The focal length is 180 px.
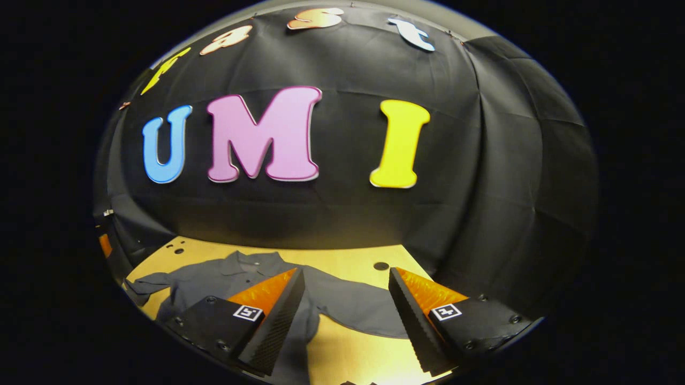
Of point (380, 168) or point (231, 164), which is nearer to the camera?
point (231, 164)

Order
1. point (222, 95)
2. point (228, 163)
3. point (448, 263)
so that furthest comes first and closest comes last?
point (448, 263), point (228, 163), point (222, 95)

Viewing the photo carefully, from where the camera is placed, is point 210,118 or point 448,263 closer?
point 210,118

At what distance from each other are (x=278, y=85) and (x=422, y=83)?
356mm

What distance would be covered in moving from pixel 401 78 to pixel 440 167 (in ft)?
1.081

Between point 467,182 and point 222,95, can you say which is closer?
point 222,95

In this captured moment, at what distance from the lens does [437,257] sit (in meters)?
0.595

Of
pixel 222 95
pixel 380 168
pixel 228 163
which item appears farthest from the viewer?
pixel 380 168

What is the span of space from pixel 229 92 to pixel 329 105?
0.234m

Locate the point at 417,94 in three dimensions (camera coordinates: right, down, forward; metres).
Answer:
(0.195, -0.305, 0.345)

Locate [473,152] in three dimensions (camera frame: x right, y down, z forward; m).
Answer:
(0.454, -0.176, 0.455)

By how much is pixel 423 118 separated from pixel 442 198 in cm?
31.9

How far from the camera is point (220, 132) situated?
0.292 m

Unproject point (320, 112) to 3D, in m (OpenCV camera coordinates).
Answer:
(-0.051, -0.212, 0.336)

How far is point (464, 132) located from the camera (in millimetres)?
422

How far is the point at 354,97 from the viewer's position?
0.328 m

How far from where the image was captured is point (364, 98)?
0.334 m

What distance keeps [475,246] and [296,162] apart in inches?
27.40

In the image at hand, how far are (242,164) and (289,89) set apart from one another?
0.231 metres

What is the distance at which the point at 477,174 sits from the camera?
0.478m

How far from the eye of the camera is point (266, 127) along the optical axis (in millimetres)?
323

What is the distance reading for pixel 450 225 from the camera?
1.819 feet

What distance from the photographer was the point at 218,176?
1.195 ft
